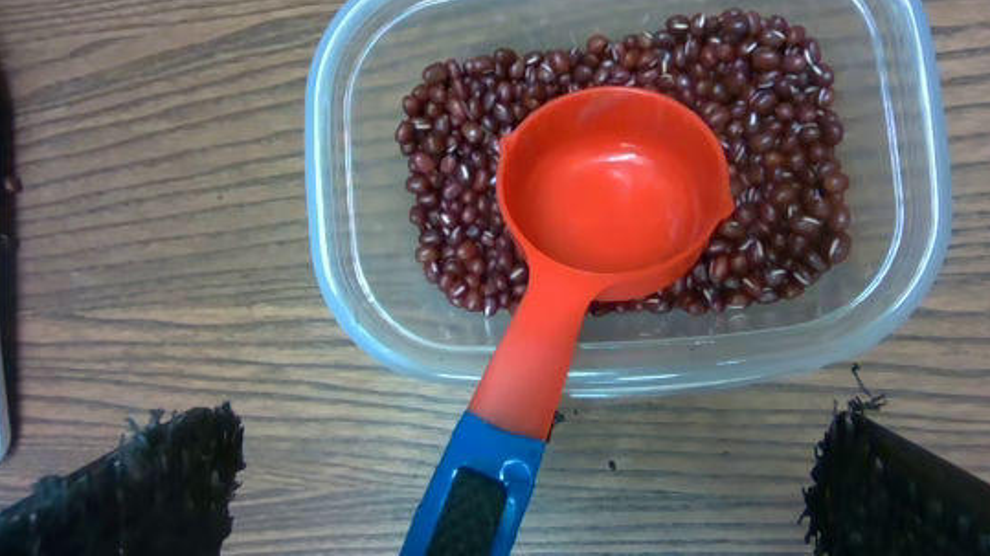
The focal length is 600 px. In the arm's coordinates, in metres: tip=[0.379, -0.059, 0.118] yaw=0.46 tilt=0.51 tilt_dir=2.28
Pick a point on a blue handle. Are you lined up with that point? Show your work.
Blue handle: at (493, 455)
Spot straight below the gripper: (560, 386)
Offset right in the image ≈ -0.014 m
Offset up in the image ≈ -0.015 m
Image right, in the arm's axes = (cos(yaw), sin(yaw)) = (cos(0.46), sin(0.46)) = (0.896, 0.444)
Image up, in the arm's axes = (-sin(yaw), cos(yaw)) = (-0.444, 0.896)
Move = offset right × image right + offset up × image up = -0.014 × (0.896, 0.444) + (-0.015) × (-0.444, 0.896) = (-0.006, -0.020) m
New position = tip + move = (0.379, -0.059) + (-0.006, -0.020) = (0.373, -0.079) m
Length of the move = √((-0.006)² + (-0.020)²) = 0.021 m
Lined up (within 0.02 m)? 0.021 ≥ 0.02, so no
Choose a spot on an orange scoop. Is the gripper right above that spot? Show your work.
Orange scoop: at (616, 197)
Spot straight below the gripper: (560, 386)
Offset right in the image ≈ 0.013 m
Offset up in the image ≈ 0.048 m
Image right, in the arm's axes = (cos(yaw), sin(yaw)) = (cos(0.46), sin(0.46)) = (0.896, 0.444)
Image up, in the arm's axes = (-sin(yaw), cos(yaw)) = (-0.444, 0.896)
Move = offset right × image right + offset up × image up = 0.013 × (0.896, 0.444) + 0.048 × (-0.444, 0.896) = (-0.010, 0.049) m
New position = tip + move = (0.379, -0.059) + (-0.010, 0.049) = (0.369, -0.010) m
Length of the move = √((-0.010)² + 0.049²) = 0.050 m
Lined up (within 0.02 m)? 0.050 ≥ 0.02, so no
